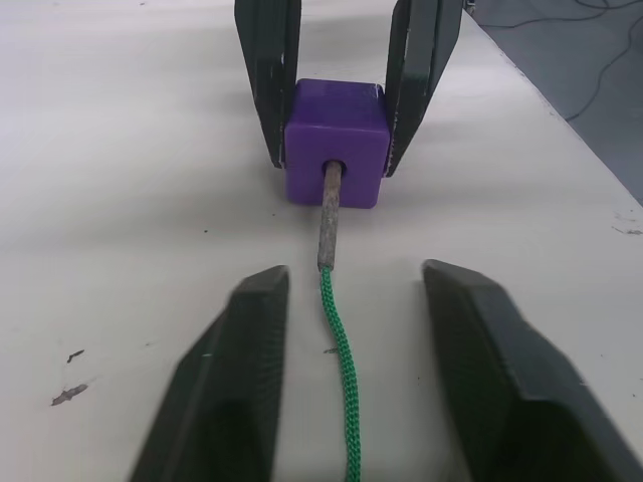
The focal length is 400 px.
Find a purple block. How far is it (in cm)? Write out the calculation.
Pixel: (337, 141)
Endpoints: (285, 140), (388, 147)
Size in the image = √((388 − 285)² + (147 − 140)²) = 103 px
Actual size ≈ 2.8 cm
Depth = focal length × actual size ÷ size in the image = 400 × 2.8 ÷ 103 = 10.9 cm
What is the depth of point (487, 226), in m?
0.121
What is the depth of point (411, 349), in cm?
9.5
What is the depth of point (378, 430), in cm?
8.3
